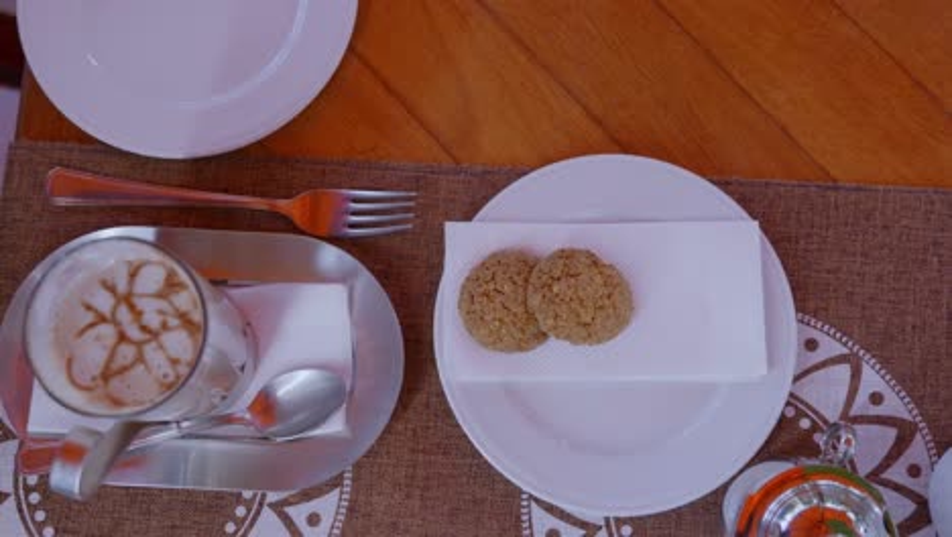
Input: Measure the fork at x=295, y=208 to the cup of cappuccino at x=135, y=334, straight line. A rough figure will do.
Output: 116 millimeters.
Input: Work out how far the metal spoon is from the camera's viewpoint. A rough figure will do.
Output: 667 millimeters.
Input: Estimate depth: the cup of cappuccino at x=135, y=334. A rough figure will do.
Output: 624 millimeters.
Input: What's the depth of the white round plate at x=625, y=415 in this frame? A rough figure will do.
Output: 677 millimeters.
Input: Can you tell how far the fork is from the camera? A rough figure will do.
Output: 695 millimeters.
Input: Compute the depth of the white paper napkin at x=279, y=348 in camera coordinates. A rough figure will do.
Output: 672 millimeters.
